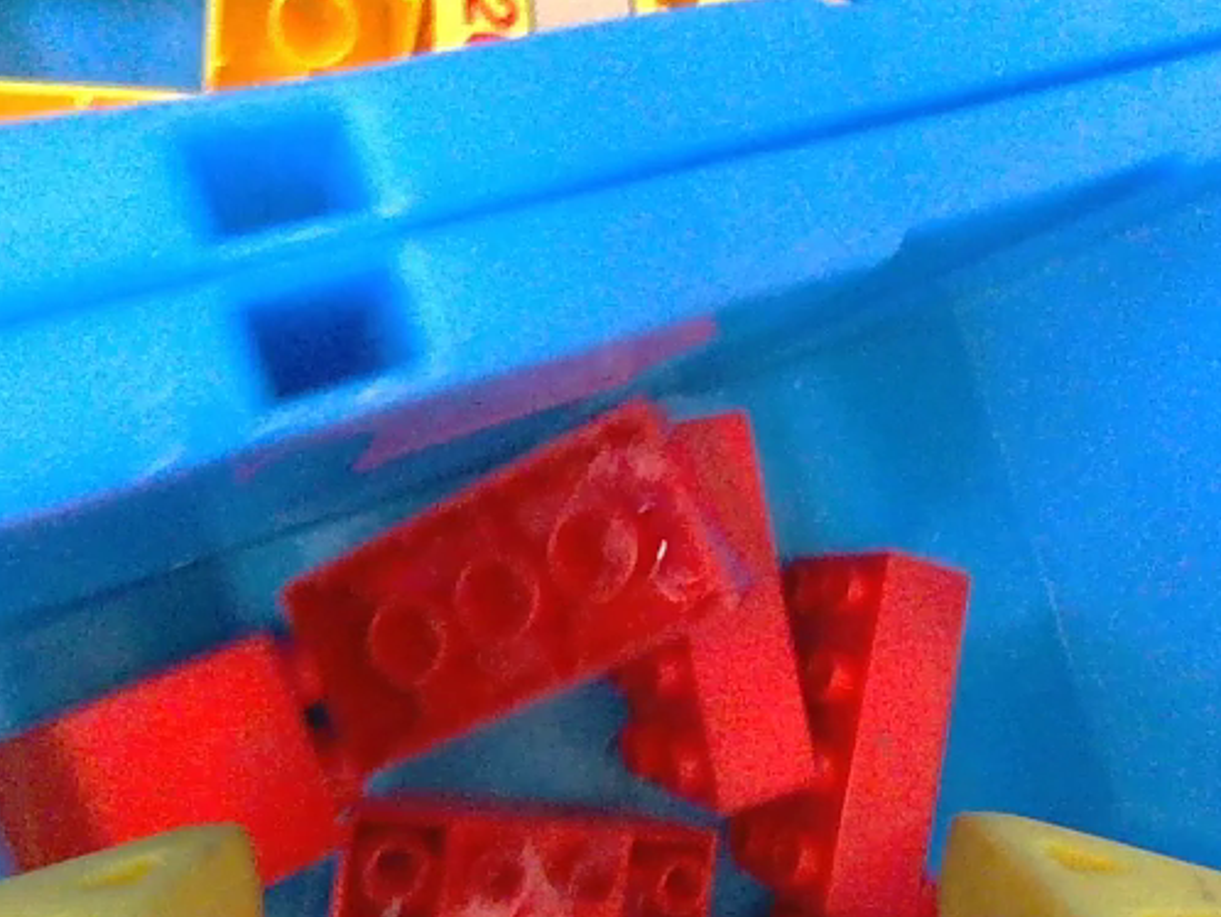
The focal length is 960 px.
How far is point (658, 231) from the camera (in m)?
0.068
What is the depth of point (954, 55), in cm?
7.9
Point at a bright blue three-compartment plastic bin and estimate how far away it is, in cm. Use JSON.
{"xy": [1124, 305], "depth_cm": 17.5}
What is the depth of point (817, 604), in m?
0.176
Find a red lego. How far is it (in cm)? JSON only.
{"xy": [842, 844], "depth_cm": 15.8}
